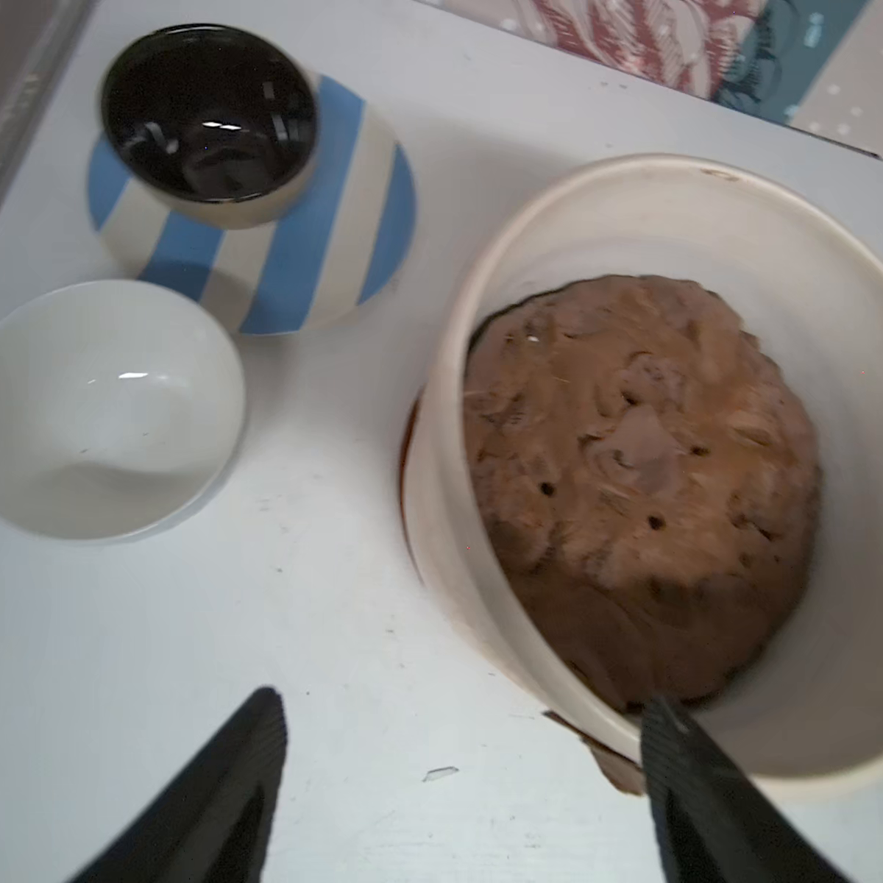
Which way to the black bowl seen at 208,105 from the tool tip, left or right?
left

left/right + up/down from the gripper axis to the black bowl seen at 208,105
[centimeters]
left 15.7 cm, up 11.8 cm

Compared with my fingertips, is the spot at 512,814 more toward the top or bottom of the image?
bottom

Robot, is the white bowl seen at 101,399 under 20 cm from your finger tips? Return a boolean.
false

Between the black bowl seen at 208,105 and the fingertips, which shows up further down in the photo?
the fingertips

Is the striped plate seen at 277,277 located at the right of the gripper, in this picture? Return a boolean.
false

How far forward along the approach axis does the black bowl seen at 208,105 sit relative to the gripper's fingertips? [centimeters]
29.2 cm

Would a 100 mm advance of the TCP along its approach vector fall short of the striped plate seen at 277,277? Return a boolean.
true

